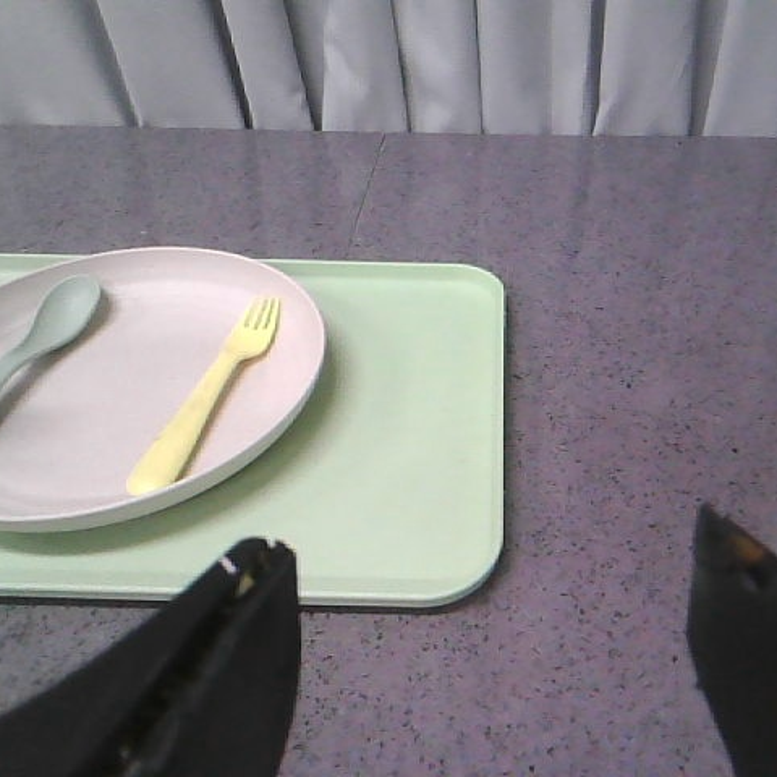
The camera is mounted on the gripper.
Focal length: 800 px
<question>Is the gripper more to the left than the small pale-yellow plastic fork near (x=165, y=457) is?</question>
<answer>no</answer>
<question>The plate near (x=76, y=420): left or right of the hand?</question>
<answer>left</answer>
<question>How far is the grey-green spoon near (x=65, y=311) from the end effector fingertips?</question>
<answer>17.4 in</answer>
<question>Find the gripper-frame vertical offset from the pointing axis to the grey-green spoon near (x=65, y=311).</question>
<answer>down by 2.5 in</answer>
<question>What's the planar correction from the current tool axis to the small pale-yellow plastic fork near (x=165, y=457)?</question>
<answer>left by 6.1 in; down by 4.2 in</answer>
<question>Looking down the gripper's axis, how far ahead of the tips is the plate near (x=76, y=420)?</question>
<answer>11.3 in</answer>
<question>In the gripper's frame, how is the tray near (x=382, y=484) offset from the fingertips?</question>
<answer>left by 1.9 in; down by 4.7 in; forward by 9.7 in</answer>
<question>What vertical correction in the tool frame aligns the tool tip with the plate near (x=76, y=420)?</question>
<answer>down by 4.0 in</answer>
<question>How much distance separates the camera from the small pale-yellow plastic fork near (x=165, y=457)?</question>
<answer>15.5 in</answer>
